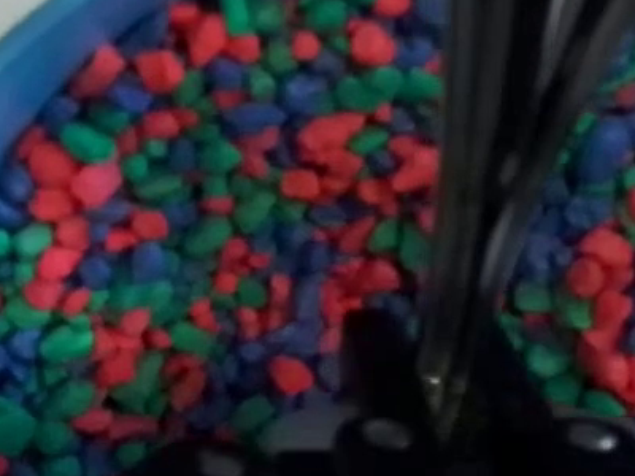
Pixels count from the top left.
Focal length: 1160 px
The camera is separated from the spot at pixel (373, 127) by 7.4 in.
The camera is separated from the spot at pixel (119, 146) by 6.8 in.
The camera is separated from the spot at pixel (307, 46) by 6.7 in.
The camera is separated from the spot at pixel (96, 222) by 6.9 in.
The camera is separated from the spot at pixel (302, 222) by 7.9 in.
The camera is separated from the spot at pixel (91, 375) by 7.6 in.
